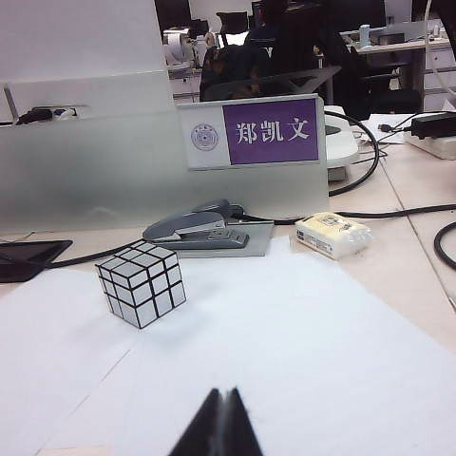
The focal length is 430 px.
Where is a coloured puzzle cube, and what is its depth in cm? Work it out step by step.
Position in the image: (141, 279)
Edges: (107, 302), (178, 264)
Apparent size = √((178 - 107)² + (302 - 264)²) = 81 px
Actual size ≈ 8.2 cm
Distance = focal length · actual size / apparent size = 430 · 8.2 / 81 = 43.5 cm
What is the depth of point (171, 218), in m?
0.56
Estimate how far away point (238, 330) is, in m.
0.40
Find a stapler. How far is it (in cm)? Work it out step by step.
Position in the image: (198, 228)
Edges: (194, 208), (196, 249)
Apparent size = √((196 - 194)² + (249 - 208)²) = 41 px
Actual size ≈ 5.3 cm
Distance = focal length · actual size / apparent size = 430 · 5.3 / 41 = 55.6 cm
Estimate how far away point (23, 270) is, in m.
0.55
